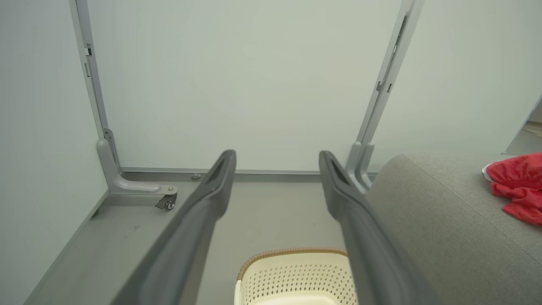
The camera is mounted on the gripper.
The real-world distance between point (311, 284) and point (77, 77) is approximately 758 millimeters.
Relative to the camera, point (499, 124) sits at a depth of 986 millimeters.
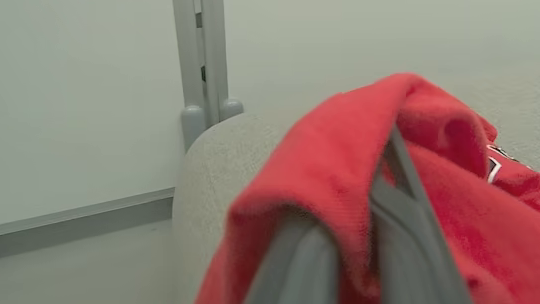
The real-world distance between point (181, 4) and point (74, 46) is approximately 169 millimeters.
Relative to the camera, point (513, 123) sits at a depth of 507 millimeters.
